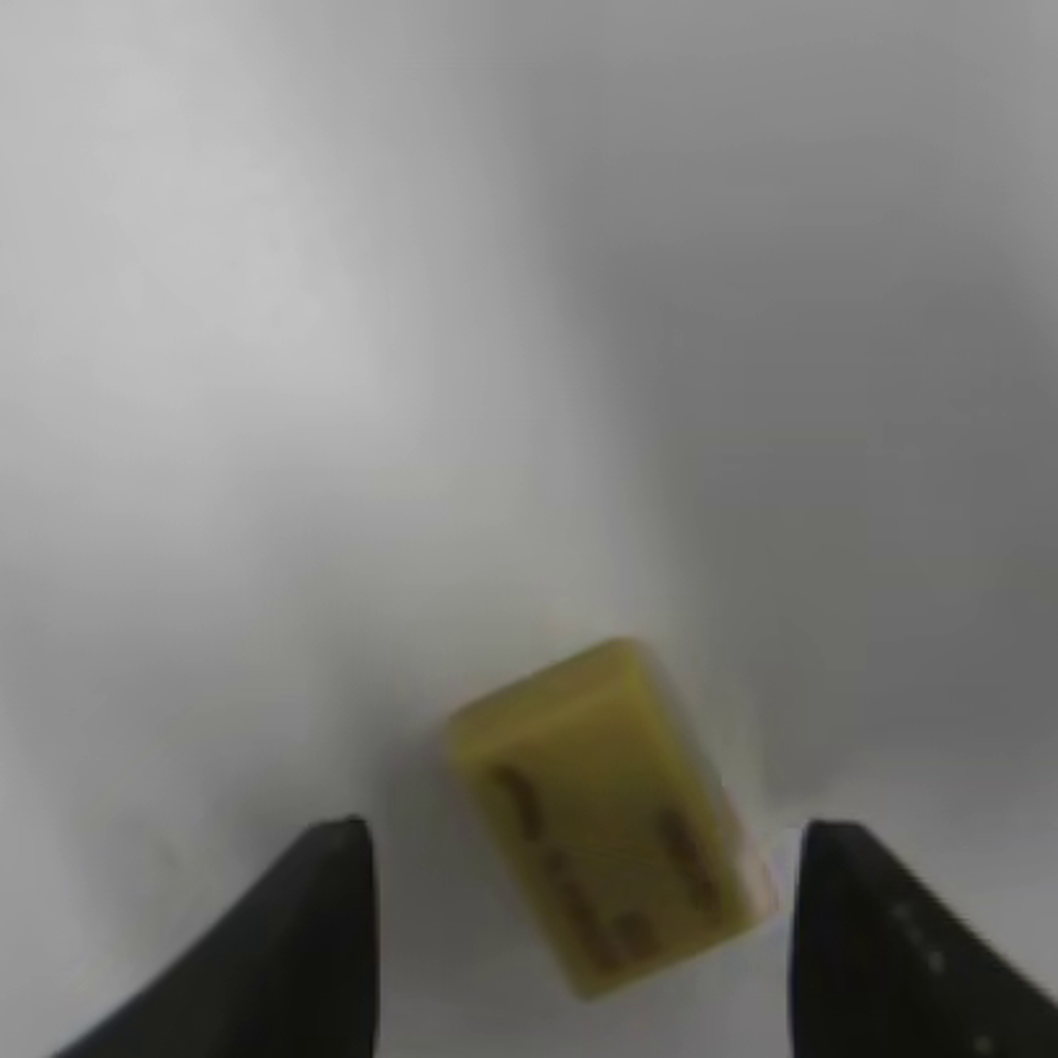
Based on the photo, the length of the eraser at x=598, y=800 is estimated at 1.3 inches.
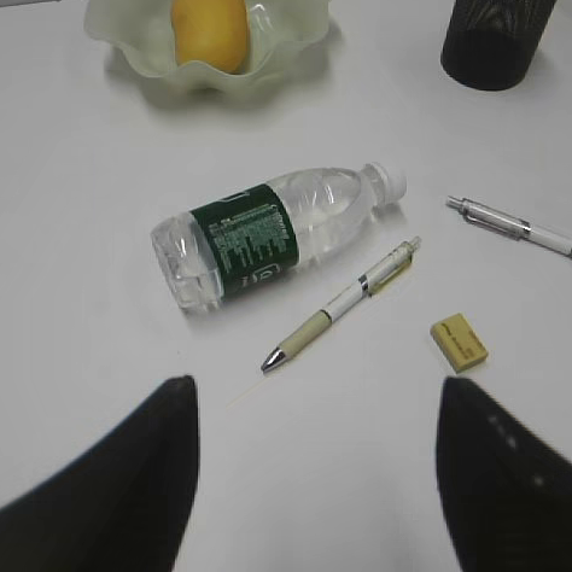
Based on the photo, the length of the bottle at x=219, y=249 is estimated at 7.0 inches.
